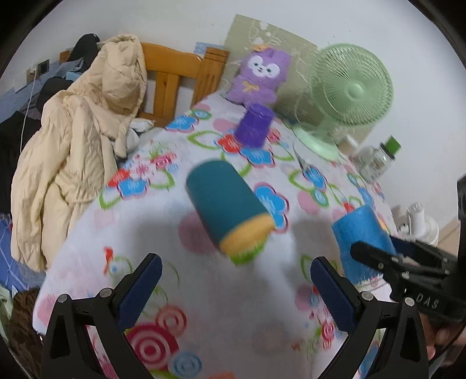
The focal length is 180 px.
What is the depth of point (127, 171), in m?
0.219
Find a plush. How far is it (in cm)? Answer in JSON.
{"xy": [264, 68], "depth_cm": 38.9}
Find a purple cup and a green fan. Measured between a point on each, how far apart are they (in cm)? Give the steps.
Purple cup: pixel (251, 132), depth ≈ 31.5 cm
Green fan: pixel (350, 84), depth ≈ 26.0 cm
Offset across the image ≈ 24.6 cm
Depth offset = 31.5 − 26.0 = 5.5 cm
Total distance = √(offset across the image² + depth offset²) = √(24.6² + 5.5²) = 25.2 cm
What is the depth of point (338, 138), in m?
0.546
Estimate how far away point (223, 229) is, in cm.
17.0
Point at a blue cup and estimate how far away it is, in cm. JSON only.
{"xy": [360, 225], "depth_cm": 14.4}
